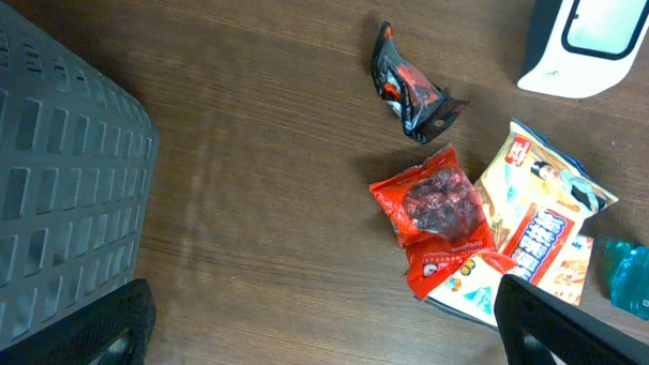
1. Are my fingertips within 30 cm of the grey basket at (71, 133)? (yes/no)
Yes.
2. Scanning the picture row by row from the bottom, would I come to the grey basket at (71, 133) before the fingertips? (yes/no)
No.
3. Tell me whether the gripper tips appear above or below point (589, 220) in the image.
Below.
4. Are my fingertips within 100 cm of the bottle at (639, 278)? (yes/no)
Yes.
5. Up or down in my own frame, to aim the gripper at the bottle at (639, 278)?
Down.
